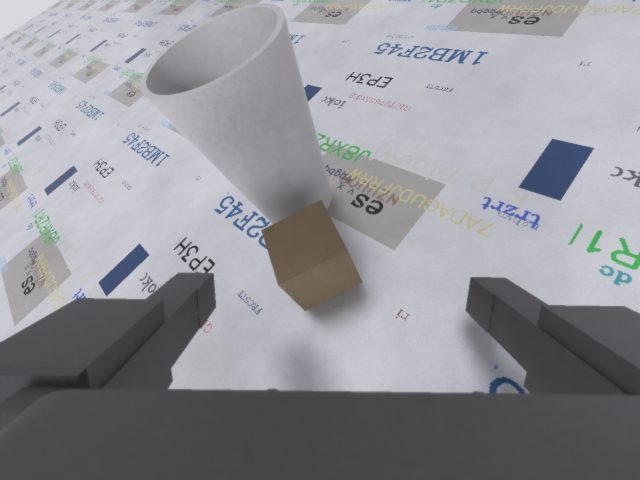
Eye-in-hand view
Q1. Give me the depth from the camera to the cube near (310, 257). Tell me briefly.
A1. About 13 cm from the camera.

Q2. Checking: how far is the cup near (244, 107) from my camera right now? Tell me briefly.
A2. Somewhere near 11 cm.

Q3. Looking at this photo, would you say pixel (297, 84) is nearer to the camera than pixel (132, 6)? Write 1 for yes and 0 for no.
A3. 1

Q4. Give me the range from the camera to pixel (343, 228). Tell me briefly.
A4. About 18 cm from the camera.

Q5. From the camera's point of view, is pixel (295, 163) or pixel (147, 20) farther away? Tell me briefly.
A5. Pixel (147, 20) is further.

